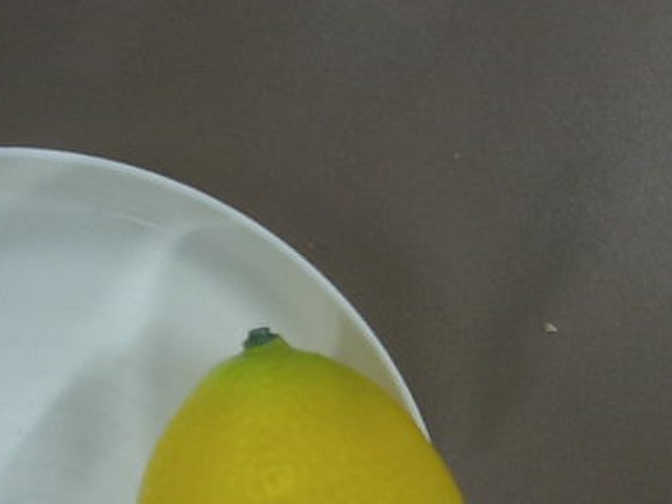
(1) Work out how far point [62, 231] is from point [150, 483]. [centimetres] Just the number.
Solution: 6.0
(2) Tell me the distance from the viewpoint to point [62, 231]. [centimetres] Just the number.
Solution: 17.2
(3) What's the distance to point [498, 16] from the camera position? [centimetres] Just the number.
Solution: 19.0
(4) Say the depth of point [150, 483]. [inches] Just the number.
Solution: 5.7
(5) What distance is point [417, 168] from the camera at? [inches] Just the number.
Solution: 7.4
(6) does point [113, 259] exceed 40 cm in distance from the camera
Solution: nope
